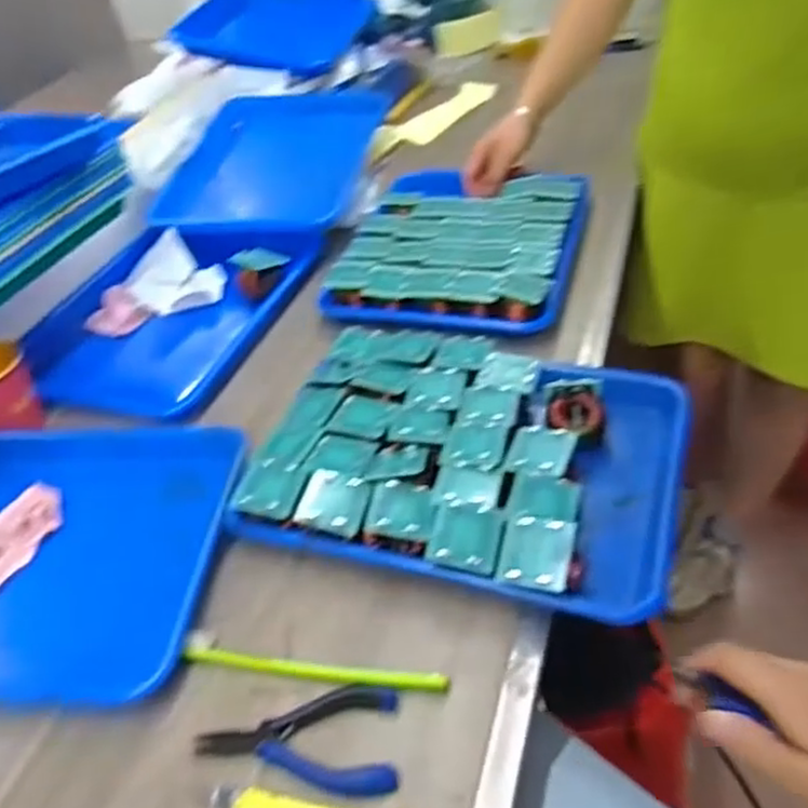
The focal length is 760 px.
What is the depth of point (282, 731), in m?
0.46
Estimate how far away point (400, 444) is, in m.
0.58
